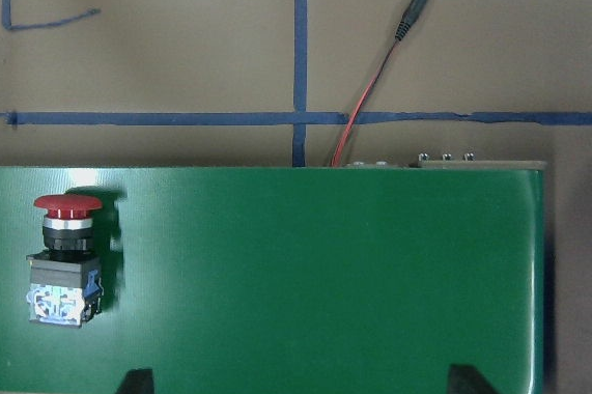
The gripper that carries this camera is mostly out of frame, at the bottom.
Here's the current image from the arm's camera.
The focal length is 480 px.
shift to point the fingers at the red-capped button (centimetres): left 12.8; up 4.2
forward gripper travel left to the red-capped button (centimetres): 12.9
